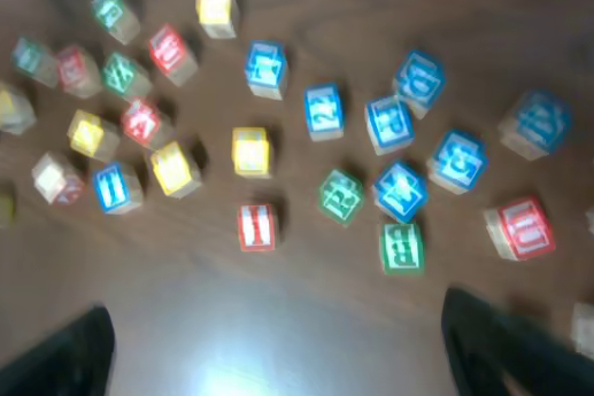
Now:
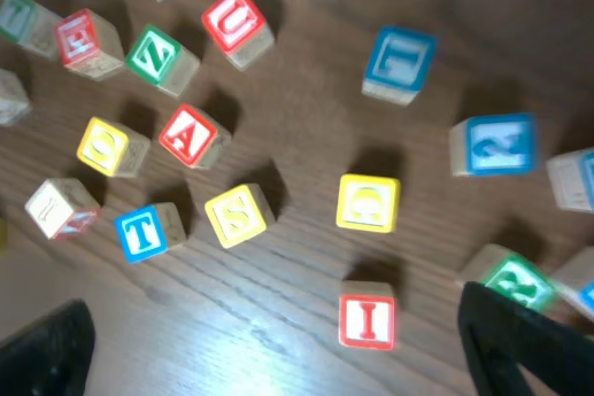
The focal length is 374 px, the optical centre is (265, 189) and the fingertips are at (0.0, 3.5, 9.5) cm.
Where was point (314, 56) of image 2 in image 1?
[223, 75]
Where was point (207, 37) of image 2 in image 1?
[154, 67]
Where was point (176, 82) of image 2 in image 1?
[135, 95]
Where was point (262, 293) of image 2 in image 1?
[196, 233]
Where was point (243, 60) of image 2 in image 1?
[179, 80]
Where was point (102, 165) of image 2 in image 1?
[87, 150]
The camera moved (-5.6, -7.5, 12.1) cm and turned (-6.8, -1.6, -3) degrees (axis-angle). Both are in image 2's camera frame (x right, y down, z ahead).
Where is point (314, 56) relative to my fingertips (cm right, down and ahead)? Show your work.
Same point in image 1: (223, 75)
Lens distortion: small
Corrected for the turn = (223, 75) rotated by (6.8, 1.6, 3) degrees = (239, 23)
Disparity in x = 239 - 314 = -75 px
Pixels from centre = 239 - 265 = -26 px
Depth = (focal length × move right - pixels from centre × move ahead) / disparity = (374 × (-5.6) - (-26) × 12.1) / (-75) = (-2094.4 - (-314.6)) / (-75) = -1779.8 / (-75) = 23.7 cm
Right of the camera = (x - centre x) × depth / focal length = (314 - 265) × 23.7 / 374 = 3.1 cm
Down from the camera = (y - centre y) × depth / focal length = (56 - 189) × 23.7 / 374 = -8.4 cm
From the fingertips = (right, down, depth) - fingertips = (3.1, -8.4, 23.7) - (0.0, 3.5, 9.5) = (3.1, -11.9, 14.2) cm
Between the fingers? no
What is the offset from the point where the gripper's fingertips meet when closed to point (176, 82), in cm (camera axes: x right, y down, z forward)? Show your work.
Same point in image 1: (135, 95)
Lens distortion: small
Corrected for the turn = (135, 95) rotated by (6.8, 1.6, 3) degrees = (148, 41)
Disparity in y = 41 - 82 = -41 px
Pixels from centre = 41 - 189 = -148 px
Depth = (focal length × move down - pixels from centre × move ahead) / disparity = (374 × (-7.5) - (-148) × 12.1) / (-41) = (-2805 - (-1790.8)) / (-41) = -1014.2 / (-41) = 24.7 cm
Right of the camera = (x - centre x) × depth / focal length = (176 - 265) × 24.7 / 374 = -5.9 cm
Down from the camera = (y - centre y) × depth / focal length = (82 - 189) × 24.7 / 374 = -7.1 cm
From the fingertips = (right, down, depth) - fingertips = (-5.9, -7.1, 24.7) - (0.0, 3.5, 9.5) = (-5.9, -10.6, 15.2) cm
Between the fingers? no
